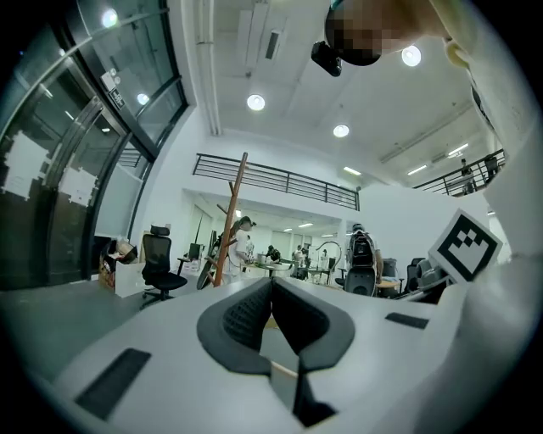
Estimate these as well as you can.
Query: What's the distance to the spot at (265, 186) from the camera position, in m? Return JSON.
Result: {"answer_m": 4.112}
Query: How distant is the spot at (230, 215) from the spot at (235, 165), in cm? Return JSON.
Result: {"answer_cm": 380.8}
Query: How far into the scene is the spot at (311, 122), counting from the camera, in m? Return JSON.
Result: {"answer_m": 3.892}
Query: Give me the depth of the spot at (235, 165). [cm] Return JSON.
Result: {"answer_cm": 397.0}
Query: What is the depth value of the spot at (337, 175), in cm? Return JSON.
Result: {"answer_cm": 495.9}
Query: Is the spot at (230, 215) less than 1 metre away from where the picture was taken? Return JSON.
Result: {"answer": true}
